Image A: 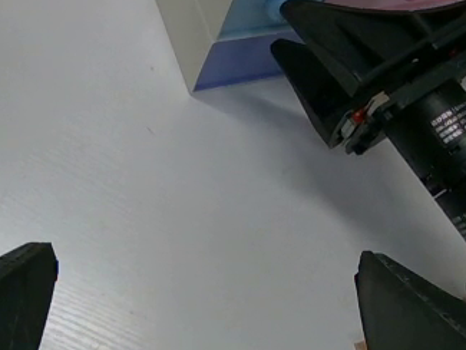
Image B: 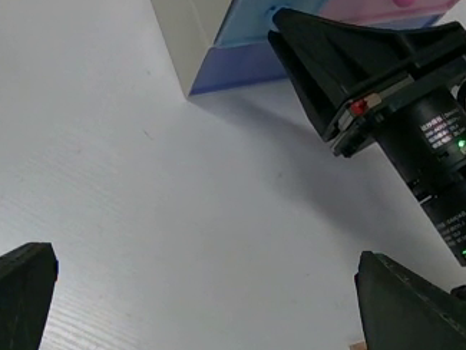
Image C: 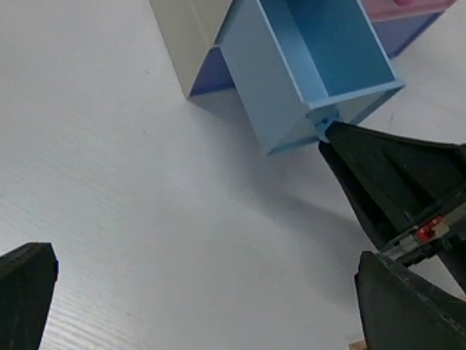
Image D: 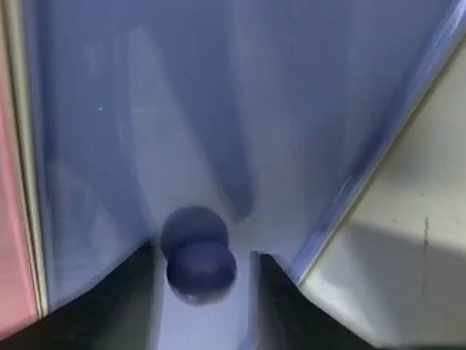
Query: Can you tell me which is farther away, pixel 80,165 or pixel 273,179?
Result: pixel 273,179
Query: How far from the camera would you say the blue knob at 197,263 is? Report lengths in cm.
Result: 13.8 cm
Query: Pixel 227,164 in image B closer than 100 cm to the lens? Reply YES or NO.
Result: YES
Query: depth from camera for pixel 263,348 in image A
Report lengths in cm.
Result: 41.6 cm
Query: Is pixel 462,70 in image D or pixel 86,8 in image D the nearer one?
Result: pixel 86,8 in image D
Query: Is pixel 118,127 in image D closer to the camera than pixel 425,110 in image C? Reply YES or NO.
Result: YES
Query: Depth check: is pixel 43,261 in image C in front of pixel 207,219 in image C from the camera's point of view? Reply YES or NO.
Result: YES
